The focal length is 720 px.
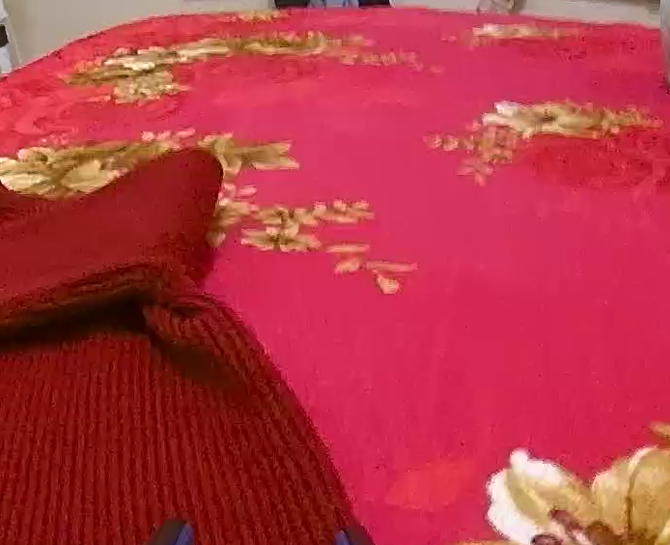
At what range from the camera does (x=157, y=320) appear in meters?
0.348

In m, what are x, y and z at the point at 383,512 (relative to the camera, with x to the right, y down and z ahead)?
(0.019, 0.090, 0.262)

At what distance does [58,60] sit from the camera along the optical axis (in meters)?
1.220

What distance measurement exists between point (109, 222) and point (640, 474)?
12.71 inches

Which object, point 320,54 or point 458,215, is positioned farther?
point 320,54

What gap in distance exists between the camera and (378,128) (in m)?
0.718

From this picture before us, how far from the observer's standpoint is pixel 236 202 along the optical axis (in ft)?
1.799

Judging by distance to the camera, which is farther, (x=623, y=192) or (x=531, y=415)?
(x=623, y=192)

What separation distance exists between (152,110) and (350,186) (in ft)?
1.169

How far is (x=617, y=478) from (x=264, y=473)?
145 millimetres

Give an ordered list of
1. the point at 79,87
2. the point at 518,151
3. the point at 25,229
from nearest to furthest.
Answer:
the point at 25,229, the point at 518,151, the point at 79,87

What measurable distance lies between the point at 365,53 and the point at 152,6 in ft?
4.092

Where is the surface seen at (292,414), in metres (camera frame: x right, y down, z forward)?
(-0.016, 0.055, 0.277)

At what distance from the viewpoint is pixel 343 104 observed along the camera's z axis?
798 millimetres

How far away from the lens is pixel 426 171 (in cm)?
60.4

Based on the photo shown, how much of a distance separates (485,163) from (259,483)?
0.429m

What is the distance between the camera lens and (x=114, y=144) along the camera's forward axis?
70.7 centimetres

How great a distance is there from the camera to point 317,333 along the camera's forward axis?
375 mm

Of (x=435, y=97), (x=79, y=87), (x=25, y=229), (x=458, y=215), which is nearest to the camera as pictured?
(x=25, y=229)

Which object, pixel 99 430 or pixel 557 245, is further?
pixel 557 245

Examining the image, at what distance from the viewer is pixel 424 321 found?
1.270 feet

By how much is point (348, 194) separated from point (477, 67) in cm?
51.2

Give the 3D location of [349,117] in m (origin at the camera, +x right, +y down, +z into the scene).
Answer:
(0.017, -0.162, 0.749)
